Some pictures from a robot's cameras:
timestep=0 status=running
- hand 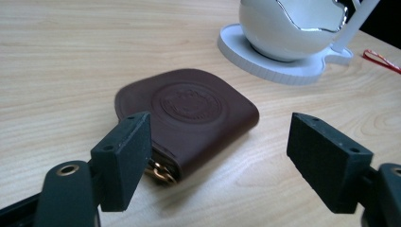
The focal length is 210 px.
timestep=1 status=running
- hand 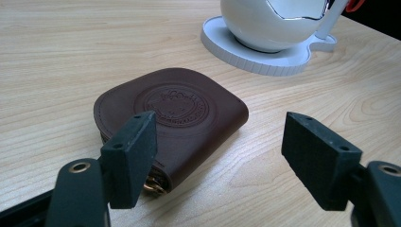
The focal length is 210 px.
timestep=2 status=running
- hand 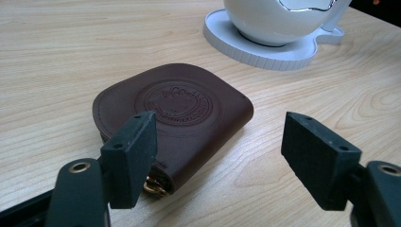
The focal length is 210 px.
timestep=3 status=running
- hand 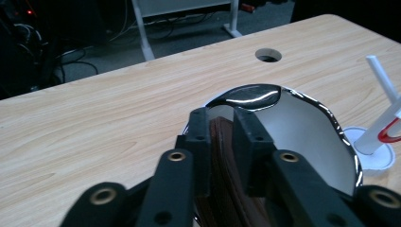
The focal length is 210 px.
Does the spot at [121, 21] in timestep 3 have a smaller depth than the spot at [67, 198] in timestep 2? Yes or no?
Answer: No
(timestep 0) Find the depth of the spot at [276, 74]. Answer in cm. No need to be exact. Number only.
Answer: 27
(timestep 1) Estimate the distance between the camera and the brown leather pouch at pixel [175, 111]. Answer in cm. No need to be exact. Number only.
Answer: 15
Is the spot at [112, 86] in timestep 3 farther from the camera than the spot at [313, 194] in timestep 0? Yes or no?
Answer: Yes
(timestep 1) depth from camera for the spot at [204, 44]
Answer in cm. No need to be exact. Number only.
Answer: 30
